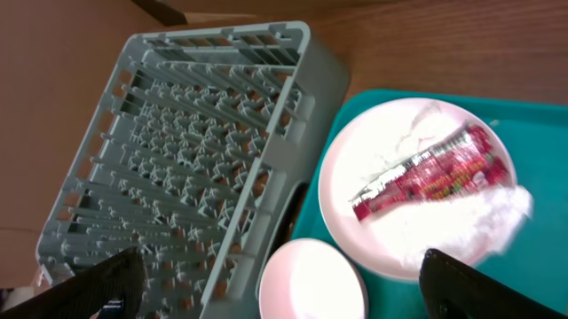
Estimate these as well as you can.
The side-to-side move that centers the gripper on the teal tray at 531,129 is 22.5 cm to the right.
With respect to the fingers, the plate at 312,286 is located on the right.
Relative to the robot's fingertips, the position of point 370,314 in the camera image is lower.
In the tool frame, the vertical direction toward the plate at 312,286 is down.
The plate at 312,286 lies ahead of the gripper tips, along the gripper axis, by 16.2 cm.
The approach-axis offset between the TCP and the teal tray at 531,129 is 17.5 cm.
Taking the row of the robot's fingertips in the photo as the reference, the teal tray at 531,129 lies above it.
